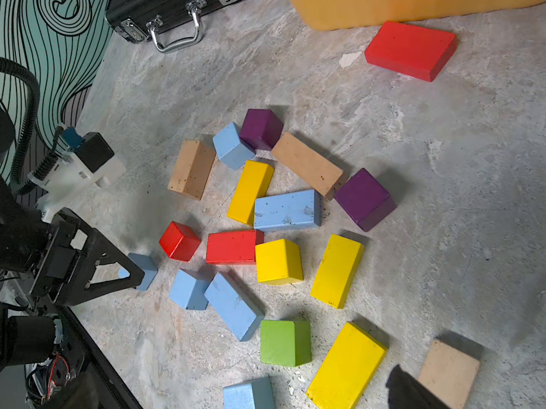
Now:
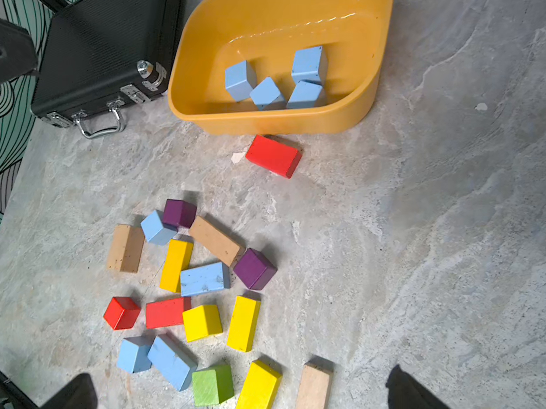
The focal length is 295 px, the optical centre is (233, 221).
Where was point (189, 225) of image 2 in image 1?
[272, 145]
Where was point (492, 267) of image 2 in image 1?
out of view
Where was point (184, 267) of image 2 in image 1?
[261, 194]
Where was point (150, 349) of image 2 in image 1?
[209, 286]
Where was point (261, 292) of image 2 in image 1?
[367, 234]
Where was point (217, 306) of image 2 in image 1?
[299, 246]
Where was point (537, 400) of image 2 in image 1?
out of view
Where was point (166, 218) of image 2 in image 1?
[246, 132]
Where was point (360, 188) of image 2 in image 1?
out of view
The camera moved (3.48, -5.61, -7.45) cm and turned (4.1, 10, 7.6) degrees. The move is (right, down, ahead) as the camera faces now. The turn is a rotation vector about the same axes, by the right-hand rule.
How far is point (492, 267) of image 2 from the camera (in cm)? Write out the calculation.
Match in image 1: out of view, so can't triangulate
Estimated depth ~ 23.7 cm
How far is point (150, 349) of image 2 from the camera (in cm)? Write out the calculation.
Match in image 1: (209, 286)
Lens distortion: small, but non-square pixels can throw off triangulation
Estimated depth ~ 35.2 cm
